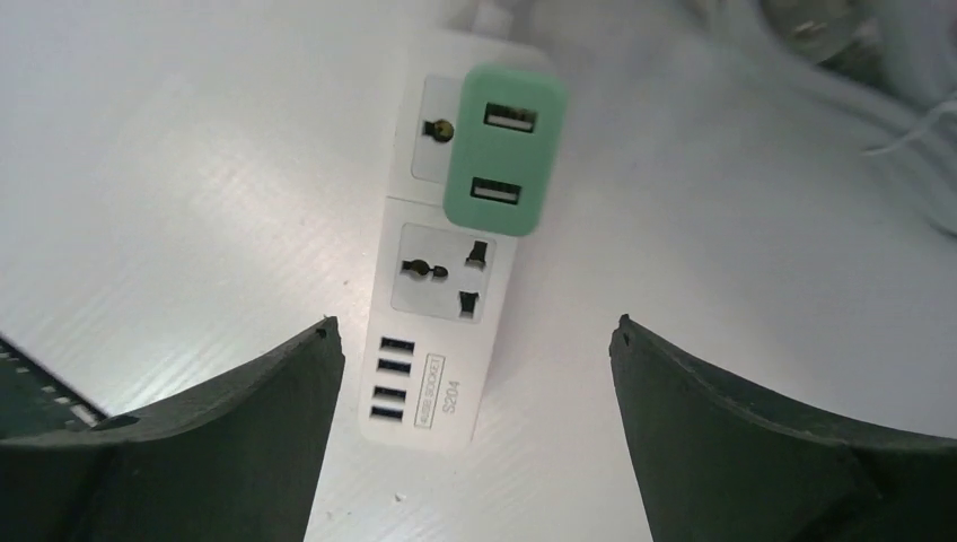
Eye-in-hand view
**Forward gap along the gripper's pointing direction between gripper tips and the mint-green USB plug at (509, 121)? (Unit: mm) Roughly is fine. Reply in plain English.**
Something like 22 mm.

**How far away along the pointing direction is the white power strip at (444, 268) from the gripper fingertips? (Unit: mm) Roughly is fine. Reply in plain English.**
It's 31 mm.

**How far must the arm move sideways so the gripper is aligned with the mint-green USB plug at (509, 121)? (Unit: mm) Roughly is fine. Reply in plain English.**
8 mm right.

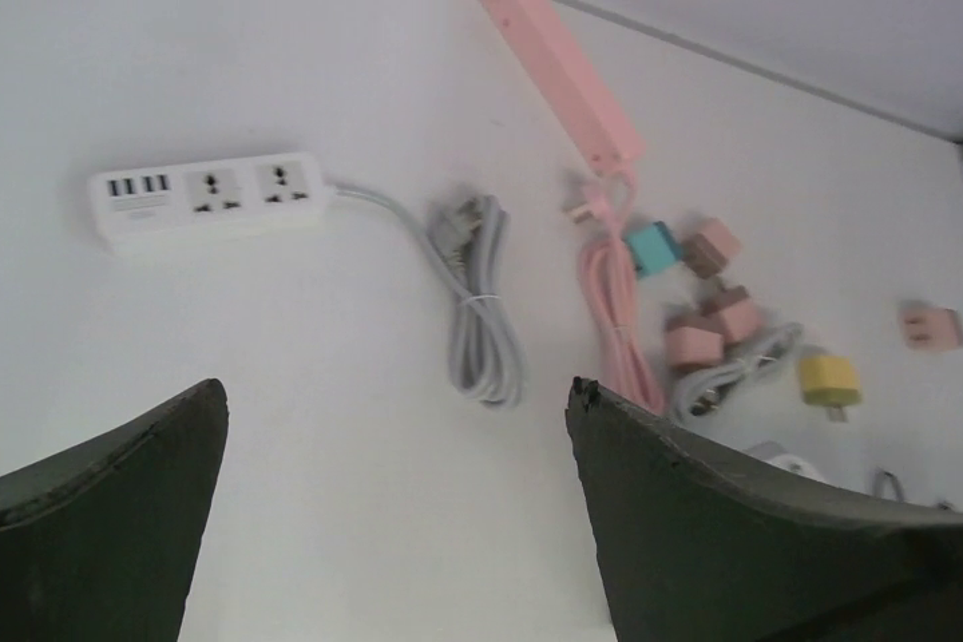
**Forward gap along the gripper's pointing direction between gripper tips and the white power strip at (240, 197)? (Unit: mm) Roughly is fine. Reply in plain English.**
Something like 247 mm.

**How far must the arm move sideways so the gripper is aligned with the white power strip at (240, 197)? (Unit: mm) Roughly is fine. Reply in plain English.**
113 mm left.

